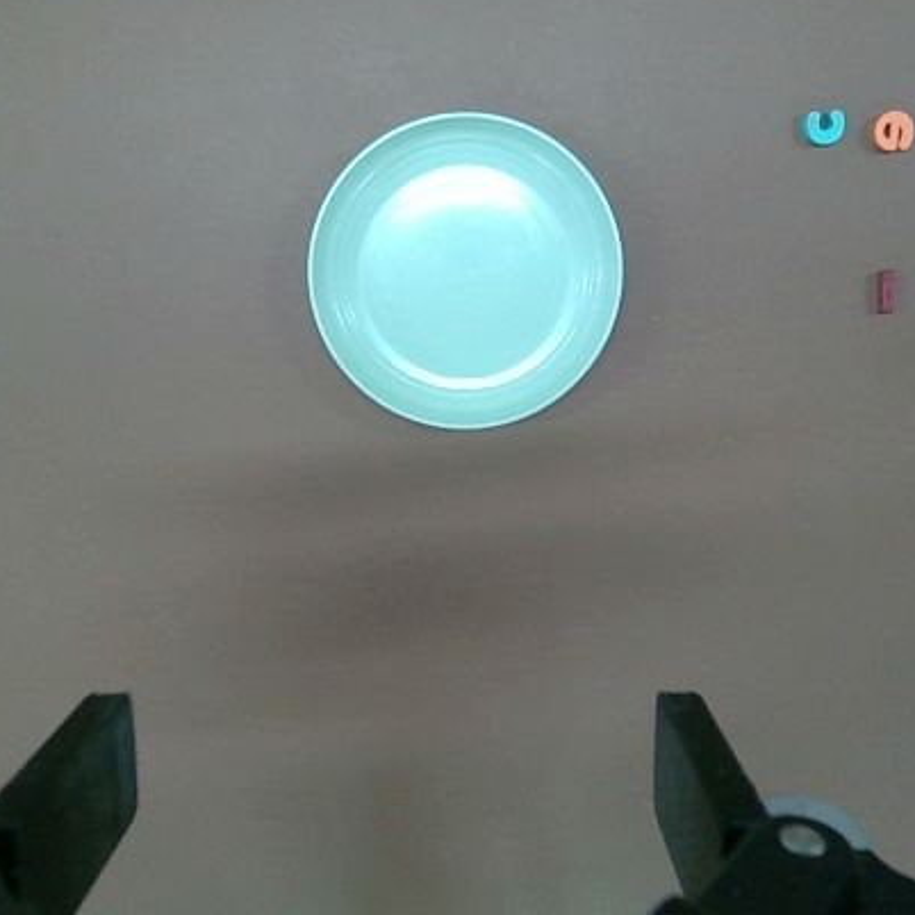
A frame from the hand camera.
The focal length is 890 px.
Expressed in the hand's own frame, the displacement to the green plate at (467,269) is 0.7 inches to the right, 3.8 inches up and 16.4 inches forward.
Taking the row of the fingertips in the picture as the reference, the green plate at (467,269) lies above it.
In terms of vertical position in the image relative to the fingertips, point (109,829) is further down.
